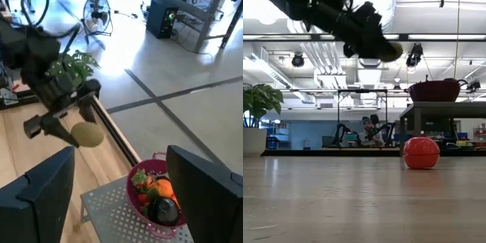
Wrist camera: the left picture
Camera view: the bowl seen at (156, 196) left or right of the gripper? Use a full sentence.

Horizontally, the bowl seen at (156, 196) is offset from the gripper to the right.

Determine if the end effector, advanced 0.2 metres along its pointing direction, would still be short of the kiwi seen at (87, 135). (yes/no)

Yes.

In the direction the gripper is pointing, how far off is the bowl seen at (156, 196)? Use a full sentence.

Depth-wise, along the approach, the bowl seen at (156, 196) lies in front of the fingers by 267 millimetres.

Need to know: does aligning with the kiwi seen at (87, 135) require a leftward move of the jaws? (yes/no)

Yes.

